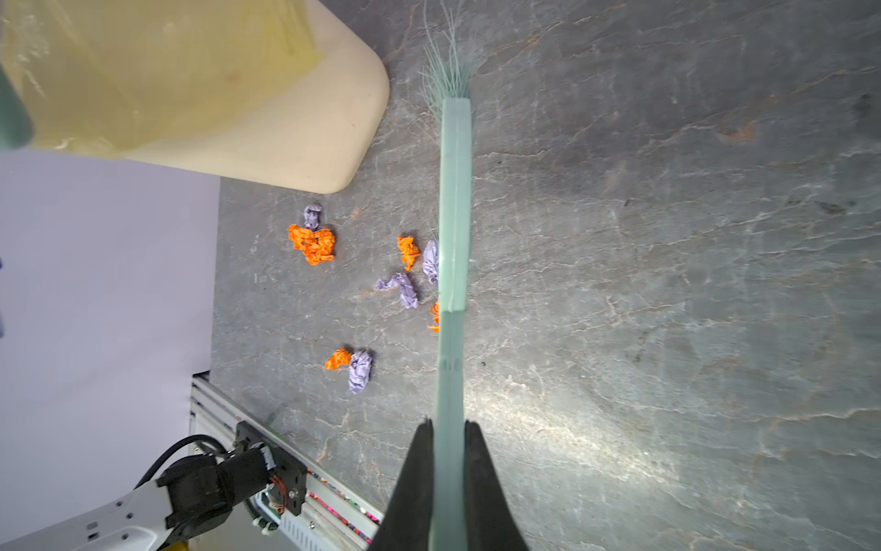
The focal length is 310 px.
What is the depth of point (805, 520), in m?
0.19
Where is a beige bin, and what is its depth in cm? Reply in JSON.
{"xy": [298, 146], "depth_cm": 32.9}
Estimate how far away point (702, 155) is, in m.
0.22
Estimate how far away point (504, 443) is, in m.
0.30
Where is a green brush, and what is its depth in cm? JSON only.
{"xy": [454, 244], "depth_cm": 9.8}
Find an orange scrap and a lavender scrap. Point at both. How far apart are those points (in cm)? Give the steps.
Orange scrap: at (310, 242), depth ≈ 44.9 cm
Lavender scrap: at (359, 368), depth ≈ 38.2 cm
Offset across the image ≈ 17.6 cm
Depth offset = 44.9 - 38.2 = 6.7 cm
Total distance = sqrt(offset across the image^2 + depth offset^2) = sqrt(17.6^2 + 6.7^2) = 18.8 cm
